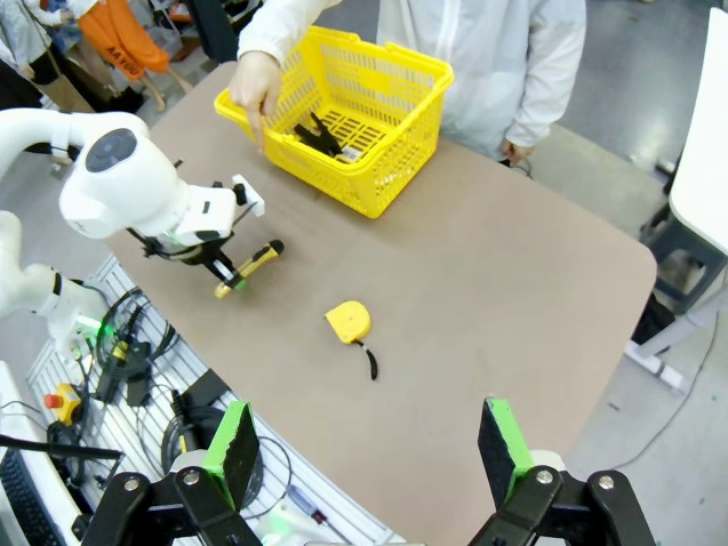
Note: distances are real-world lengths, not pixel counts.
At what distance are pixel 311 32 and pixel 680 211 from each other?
30.91 inches

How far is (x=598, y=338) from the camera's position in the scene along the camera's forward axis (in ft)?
1.822

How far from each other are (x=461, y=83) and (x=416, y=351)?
49.8cm

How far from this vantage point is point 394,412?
0.573 m

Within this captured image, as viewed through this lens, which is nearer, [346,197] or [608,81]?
[346,197]

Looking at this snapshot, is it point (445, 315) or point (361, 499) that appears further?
point (445, 315)

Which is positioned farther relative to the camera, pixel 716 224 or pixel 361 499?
pixel 716 224

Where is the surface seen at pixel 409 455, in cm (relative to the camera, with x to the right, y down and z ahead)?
(6.4, 25.5, 54.2)

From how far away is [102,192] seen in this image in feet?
1.270

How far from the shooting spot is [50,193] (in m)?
2.551

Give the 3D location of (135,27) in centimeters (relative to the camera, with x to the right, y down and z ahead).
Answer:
(-143.0, -155.0, 200.2)

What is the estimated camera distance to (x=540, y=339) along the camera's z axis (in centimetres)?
57.4

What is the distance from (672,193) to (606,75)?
6.278 ft

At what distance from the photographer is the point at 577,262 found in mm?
610

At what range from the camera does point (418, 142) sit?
650mm

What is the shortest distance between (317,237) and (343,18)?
257.7 cm

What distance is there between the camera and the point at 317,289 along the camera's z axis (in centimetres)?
68.2
